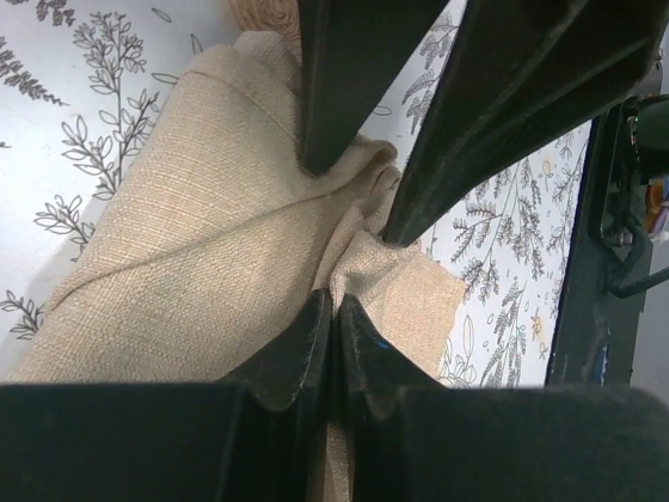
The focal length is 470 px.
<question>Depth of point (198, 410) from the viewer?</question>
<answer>Depth: 3 cm.</answer>
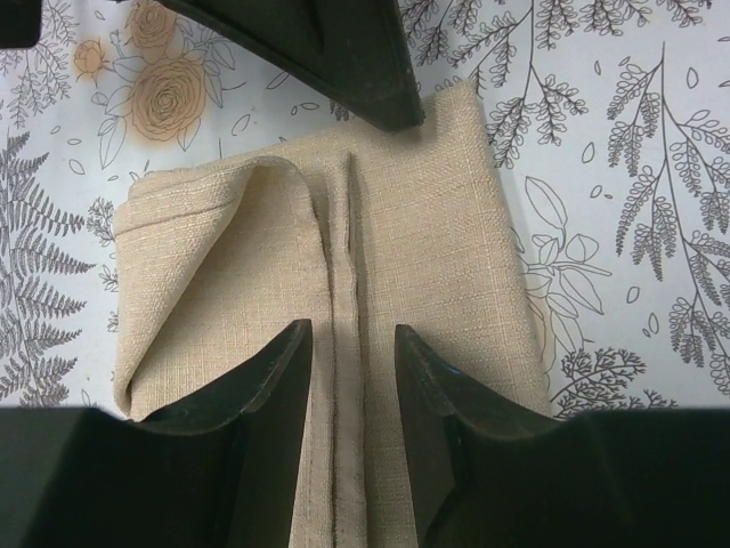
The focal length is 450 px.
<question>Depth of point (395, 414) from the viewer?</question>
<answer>Depth: 15 cm.</answer>
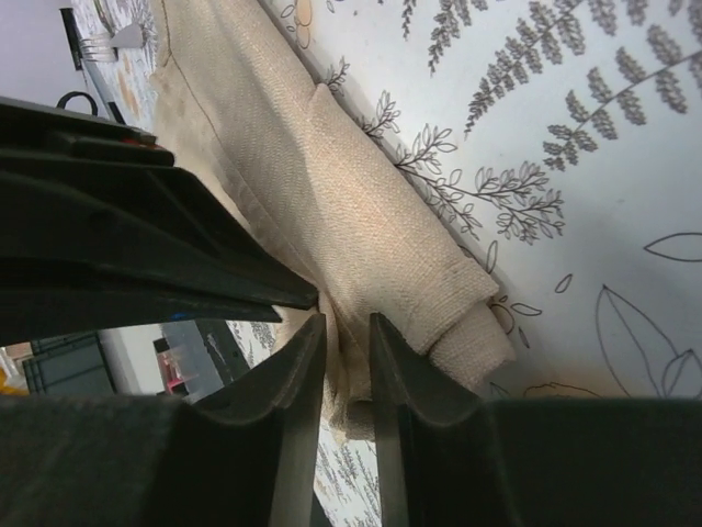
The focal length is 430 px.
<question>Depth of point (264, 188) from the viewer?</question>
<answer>Depth: 19 cm.</answer>
